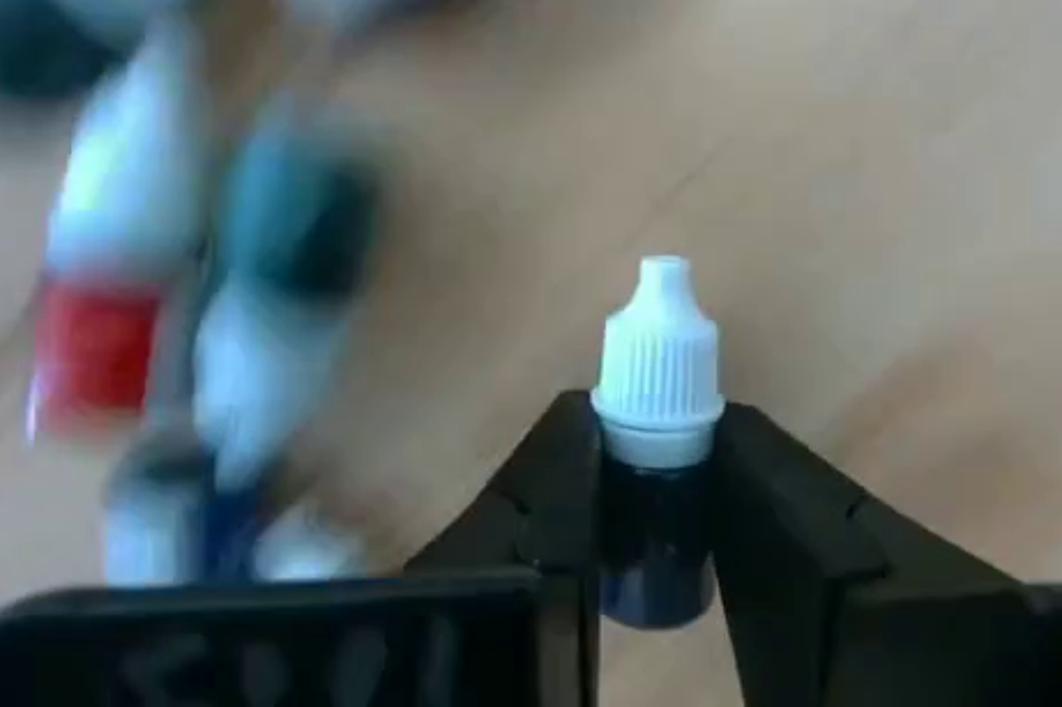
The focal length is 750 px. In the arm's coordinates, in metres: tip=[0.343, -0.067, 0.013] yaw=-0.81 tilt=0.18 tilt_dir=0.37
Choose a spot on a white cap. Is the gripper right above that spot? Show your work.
White cap: at (657, 365)
Where the gripper would land: (663, 431)
Gap right in the image: about -0.003 m
Gap up in the image: about 0.014 m
Image right, in the arm's axes = (cos(yaw), sin(yaw)) = (cos(-0.81), sin(-0.81)) = (0.689, -0.724)
Image up, in the arm's axes = (-sin(yaw), cos(yaw)) = (0.724, 0.689)
Move = gap right * image right + gap up * image up = -0.003 * (0.689, -0.724) + 0.014 * (0.724, 0.689) = (0.008, 0.012) m
Goal = tip + move = (0.343, -0.067) + (0.008, 0.012) = (0.351, -0.055) m
Length of the move = sqrt(0.008^2 + 0.012^2) = 0.014 m
Lined up (within 0.02 m)? 0.014 < 0.02, so yes
